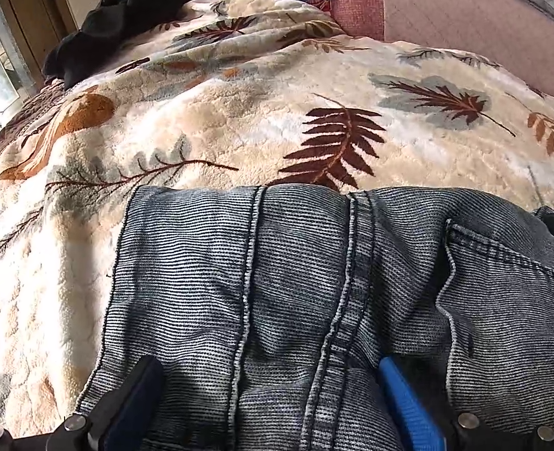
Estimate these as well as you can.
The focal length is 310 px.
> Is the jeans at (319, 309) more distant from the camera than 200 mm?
nope
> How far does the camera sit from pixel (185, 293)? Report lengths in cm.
10.8 cm
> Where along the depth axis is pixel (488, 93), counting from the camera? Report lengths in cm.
28.6 cm
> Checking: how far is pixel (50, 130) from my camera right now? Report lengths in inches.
9.6 in
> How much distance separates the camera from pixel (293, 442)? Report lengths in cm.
7.6 cm
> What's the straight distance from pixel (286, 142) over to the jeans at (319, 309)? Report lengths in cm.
14.3 cm
